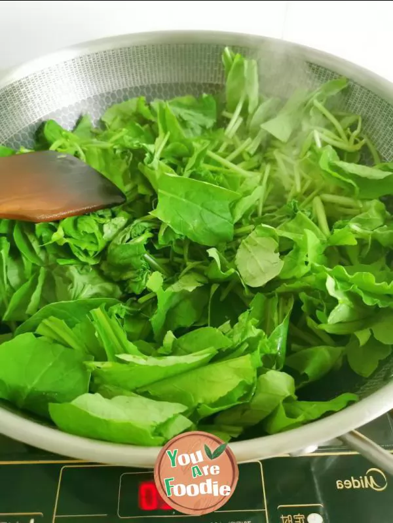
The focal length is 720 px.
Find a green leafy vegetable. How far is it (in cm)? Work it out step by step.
Pixel: (121, 419)
Endpoints: (50, 414), (190, 424)
Size in pixels = sqrt((190 - 50)^2 + (424 - 414)^2) = 140 px
Real size: about 9.2 cm
Distance from the camera = focal length * real size / size in pixels = 720 * 9.2 / 140 = 47.3 cm
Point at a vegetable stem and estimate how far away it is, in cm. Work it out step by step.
Pixel: (263, 189)
Endpoints: (259, 216), (268, 163)
Size in pixels = sqrt((268 - 259)^2 + (216 - 163)^2) = 54 px
Real size: about 4.9 cm
Distance from the camera = focal length * real size / size in pixels = 720 * 4.9 / 54 = 65.3 cm
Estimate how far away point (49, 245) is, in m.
0.616
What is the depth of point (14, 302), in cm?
59.5
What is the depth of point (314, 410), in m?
0.496
